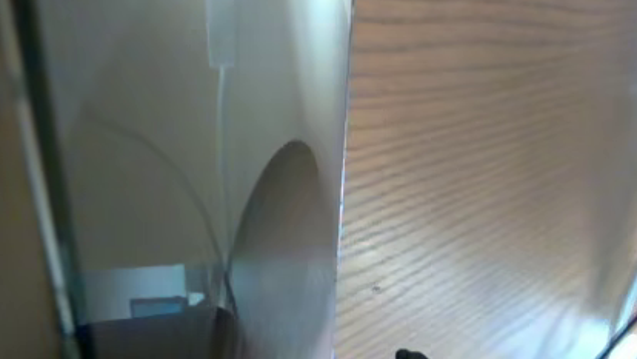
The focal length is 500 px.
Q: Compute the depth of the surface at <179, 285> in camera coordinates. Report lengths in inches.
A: 3.4 inches
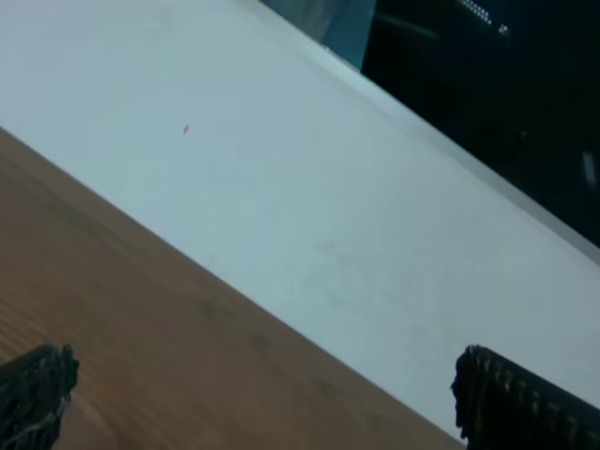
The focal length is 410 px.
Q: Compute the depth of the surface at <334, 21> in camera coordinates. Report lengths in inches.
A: 24.6 inches
